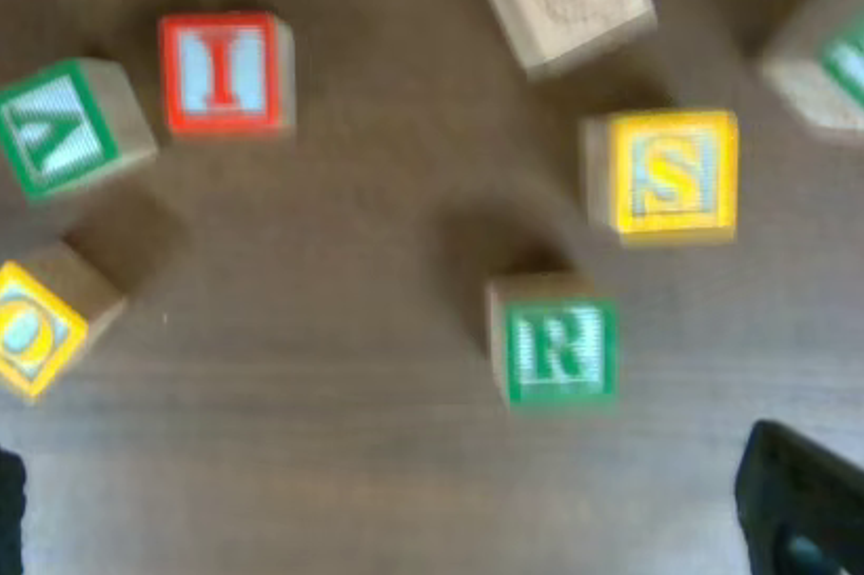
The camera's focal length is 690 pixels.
After rotating the image 180 degrees, is the block near x=70, y=121 on the left or right of the yellow cube near x=660, y=152?
right
Someone sees this photo reflected in a mirror. Which half, left or right, should they look at to find the block near x=70, y=121?
right
